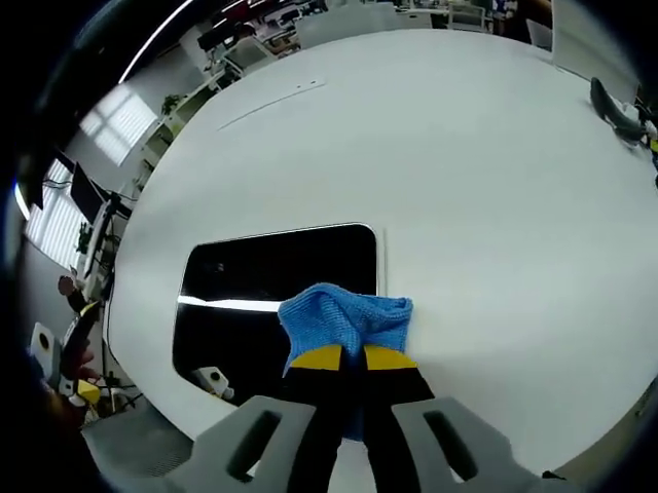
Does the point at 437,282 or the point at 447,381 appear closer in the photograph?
the point at 447,381

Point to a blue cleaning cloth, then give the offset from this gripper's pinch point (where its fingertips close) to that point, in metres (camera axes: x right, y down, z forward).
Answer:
[345, 317], offset (-0.009, -0.021, -0.021)

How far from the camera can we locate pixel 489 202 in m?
0.146

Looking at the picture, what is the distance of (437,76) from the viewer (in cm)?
24.9

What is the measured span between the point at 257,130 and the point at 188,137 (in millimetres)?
434

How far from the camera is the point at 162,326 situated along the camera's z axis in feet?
0.657

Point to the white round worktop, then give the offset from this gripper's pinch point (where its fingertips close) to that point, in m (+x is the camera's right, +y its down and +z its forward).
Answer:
(432,154), offset (0.077, -0.148, 0.053)

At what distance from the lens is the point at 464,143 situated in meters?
0.177

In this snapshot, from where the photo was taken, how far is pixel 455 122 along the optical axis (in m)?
0.192

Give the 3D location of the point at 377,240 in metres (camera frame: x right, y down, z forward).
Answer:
(0.027, -0.007, 0.157)

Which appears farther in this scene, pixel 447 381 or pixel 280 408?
pixel 447 381

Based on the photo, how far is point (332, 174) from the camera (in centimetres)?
20.5

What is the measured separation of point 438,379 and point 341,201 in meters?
0.160

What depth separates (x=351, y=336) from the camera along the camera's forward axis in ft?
0.339

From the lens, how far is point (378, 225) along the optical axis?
0.167m

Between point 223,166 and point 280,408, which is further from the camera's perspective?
point 223,166

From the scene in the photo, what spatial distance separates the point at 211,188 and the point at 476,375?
0.378 meters

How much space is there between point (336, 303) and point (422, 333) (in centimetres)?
6.3

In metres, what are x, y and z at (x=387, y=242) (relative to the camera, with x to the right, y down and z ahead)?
(0.034, -0.005, 0.158)

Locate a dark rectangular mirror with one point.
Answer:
[269,279]
